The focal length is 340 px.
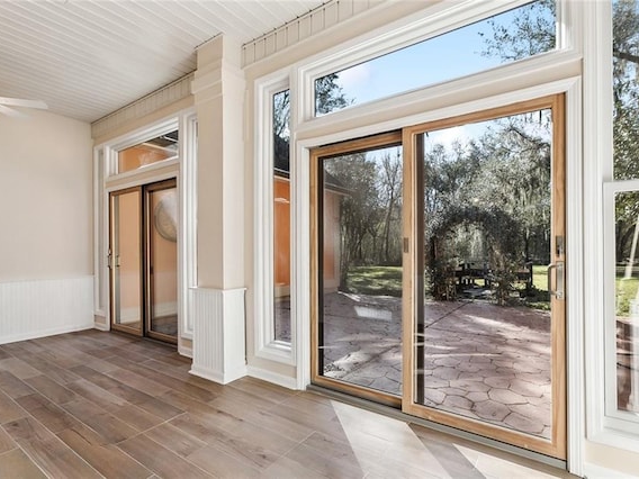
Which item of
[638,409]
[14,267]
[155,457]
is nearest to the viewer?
[638,409]

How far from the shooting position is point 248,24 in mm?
3072

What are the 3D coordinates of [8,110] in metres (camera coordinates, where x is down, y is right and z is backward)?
(-1.20, -2.88, -3.31)

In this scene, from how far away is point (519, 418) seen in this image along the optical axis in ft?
6.84

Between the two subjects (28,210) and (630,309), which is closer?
(630,309)

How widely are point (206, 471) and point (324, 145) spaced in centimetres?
244

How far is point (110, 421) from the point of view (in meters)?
2.54

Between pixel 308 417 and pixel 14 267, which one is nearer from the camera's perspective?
pixel 308 417

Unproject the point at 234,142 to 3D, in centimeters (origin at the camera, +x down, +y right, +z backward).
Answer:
(-95, -82, -336)

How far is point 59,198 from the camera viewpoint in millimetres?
5235

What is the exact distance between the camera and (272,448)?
2.16m

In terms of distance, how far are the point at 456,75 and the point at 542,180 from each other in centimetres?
91

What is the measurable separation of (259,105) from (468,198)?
2164 millimetres

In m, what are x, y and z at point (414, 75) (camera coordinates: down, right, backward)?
(-1.20, 0.70, -2.48)

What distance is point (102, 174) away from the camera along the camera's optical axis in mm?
5471

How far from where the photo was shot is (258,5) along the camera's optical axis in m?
2.81

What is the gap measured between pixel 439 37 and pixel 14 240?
18.8ft

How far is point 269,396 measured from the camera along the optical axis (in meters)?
2.90

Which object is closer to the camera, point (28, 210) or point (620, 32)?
point (620, 32)

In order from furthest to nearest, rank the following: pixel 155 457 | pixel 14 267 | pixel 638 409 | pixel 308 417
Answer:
pixel 14 267 > pixel 308 417 > pixel 155 457 > pixel 638 409

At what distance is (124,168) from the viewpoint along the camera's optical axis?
209 inches

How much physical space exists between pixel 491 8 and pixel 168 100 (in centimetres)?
367

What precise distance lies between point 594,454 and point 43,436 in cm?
338
